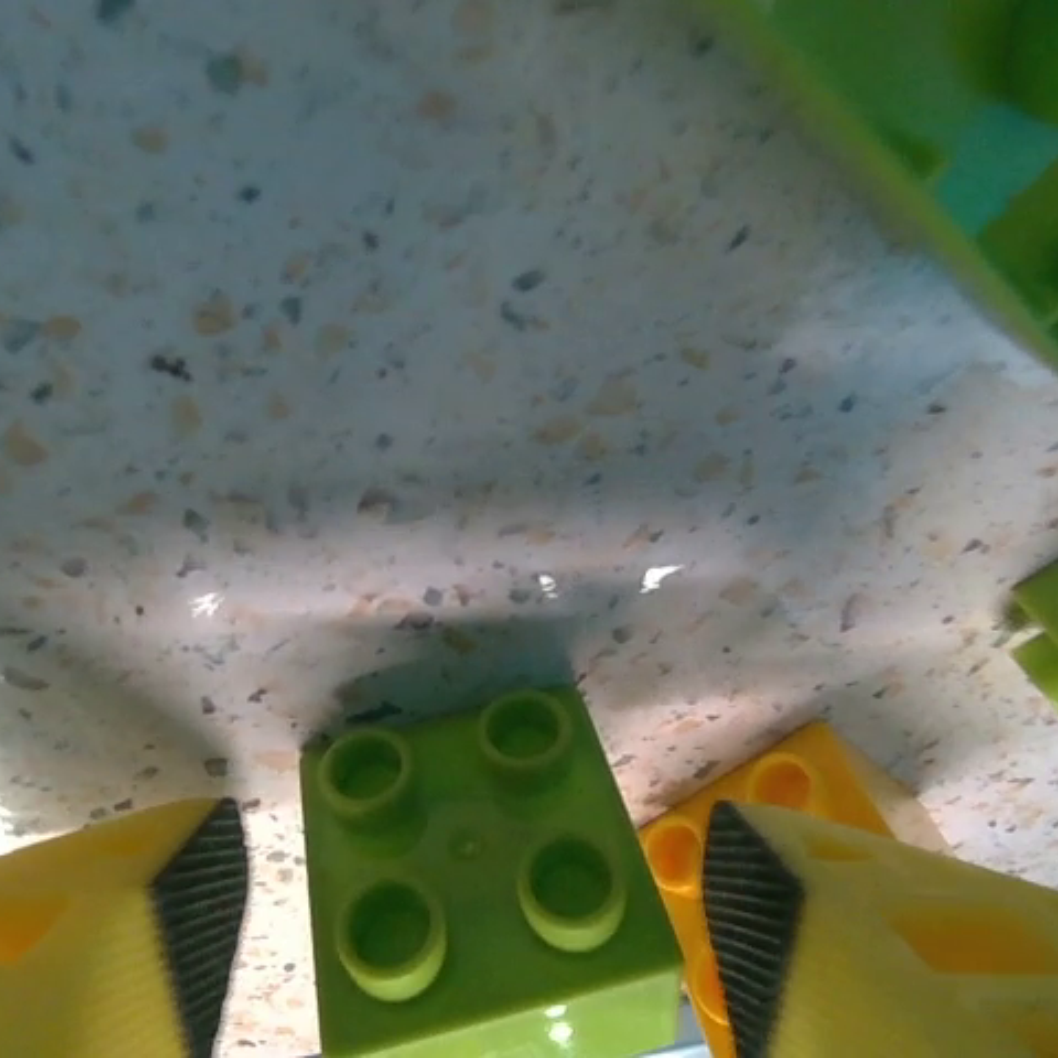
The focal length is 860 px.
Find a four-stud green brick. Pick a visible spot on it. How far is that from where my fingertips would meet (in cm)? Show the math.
Where the fingertips would meet: pixel (474, 842), depth ≈ 9.3 cm
Four-stud green brick: pixel (486, 891), depth ≈ 7.6 cm
Forward = object depth - fingertip depth = 7.6 - 9.3 = -1.7 cm
Right of the fingertips ≈ 0.1 cm
Down from the fingertips ≈ -0.2 cm
Straight-line distance = sqrt(forward^2 + right^2 + down^2) = sqrt((-1.7)^2 + 0.1^2 + (-0.2)^2) = 1.7 cm
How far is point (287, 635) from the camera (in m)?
0.081
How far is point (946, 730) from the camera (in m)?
0.120
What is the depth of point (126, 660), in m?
0.079
